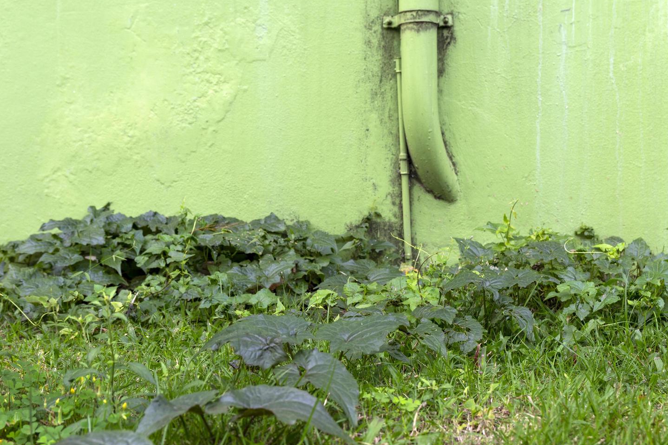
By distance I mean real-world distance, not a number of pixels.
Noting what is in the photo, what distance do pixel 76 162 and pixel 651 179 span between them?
3156 mm

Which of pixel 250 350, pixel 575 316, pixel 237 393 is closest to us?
pixel 237 393

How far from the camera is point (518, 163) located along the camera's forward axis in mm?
3184

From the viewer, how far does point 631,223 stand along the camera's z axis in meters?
3.11

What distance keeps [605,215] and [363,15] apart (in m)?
1.70

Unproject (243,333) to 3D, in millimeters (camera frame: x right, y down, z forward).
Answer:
(-252, 308, 1615)

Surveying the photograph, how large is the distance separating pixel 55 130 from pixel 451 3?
231cm

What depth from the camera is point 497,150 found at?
3196 millimetres

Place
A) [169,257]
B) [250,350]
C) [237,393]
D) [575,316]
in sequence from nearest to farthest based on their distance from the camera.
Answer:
[237,393], [250,350], [575,316], [169,257]

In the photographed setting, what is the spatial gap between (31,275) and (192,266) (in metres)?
0.78

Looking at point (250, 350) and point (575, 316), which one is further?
point (575, 316)

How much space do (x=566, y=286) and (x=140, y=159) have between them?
91.7 inches

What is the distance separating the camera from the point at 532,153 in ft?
10.4

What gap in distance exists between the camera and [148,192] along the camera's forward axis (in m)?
3.31

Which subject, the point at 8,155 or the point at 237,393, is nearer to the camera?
the point at 237,393

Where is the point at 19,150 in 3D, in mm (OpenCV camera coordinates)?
(-1786, -410, 3304)

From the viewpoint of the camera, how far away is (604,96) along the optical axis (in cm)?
309

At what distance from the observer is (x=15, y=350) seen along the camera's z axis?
2319 millimetres

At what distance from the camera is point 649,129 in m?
3.06

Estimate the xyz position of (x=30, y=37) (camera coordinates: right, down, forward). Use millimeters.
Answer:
(-1699, -1038, 3266)

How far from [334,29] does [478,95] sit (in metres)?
0.87

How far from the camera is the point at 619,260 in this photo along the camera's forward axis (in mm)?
2568

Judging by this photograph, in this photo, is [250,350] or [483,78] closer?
[250,350]
